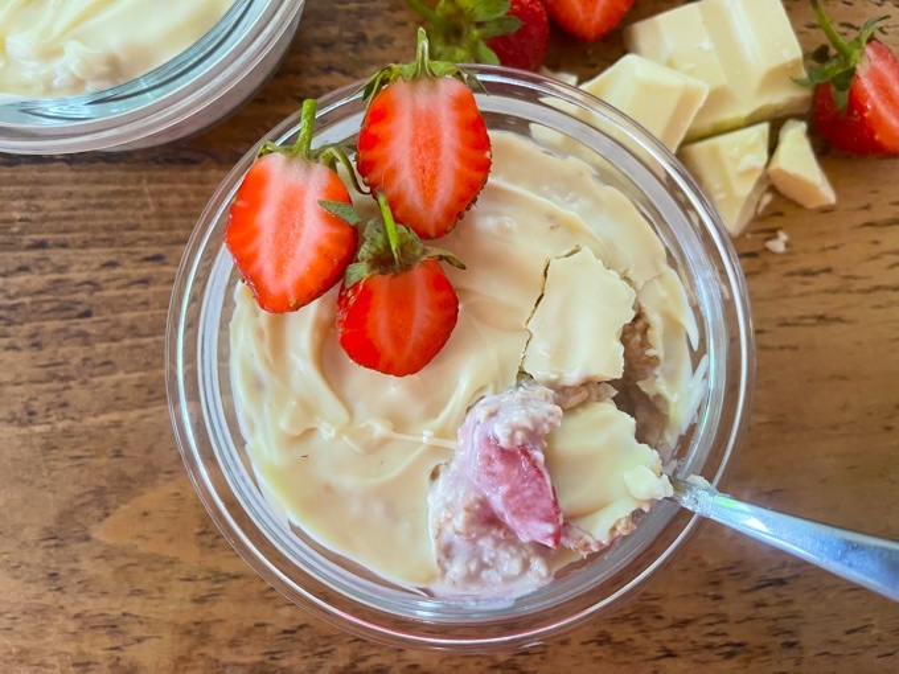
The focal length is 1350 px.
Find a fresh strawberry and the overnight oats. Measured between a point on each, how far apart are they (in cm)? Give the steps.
Fresh strawberry: pixel (291, 222), depth ≈ 24.8 cm
Overnight oats: pixel (488, 389), depth ≈ 25.7 cm
Offset across the image ≈ 4.8 cm
Depth offset = 25.7 - 24.8 = 0.9 cm
Total distance = √(offset across the image² + depth offset²) = √(4.8² + 0.9²) = 4.9 cm
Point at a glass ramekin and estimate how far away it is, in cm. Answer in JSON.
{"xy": [345, 578], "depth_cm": 27.1}
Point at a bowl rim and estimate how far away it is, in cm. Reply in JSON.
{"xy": [364, 617], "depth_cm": 26.8}
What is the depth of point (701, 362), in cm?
27.4
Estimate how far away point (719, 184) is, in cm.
28.7
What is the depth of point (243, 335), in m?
0.27
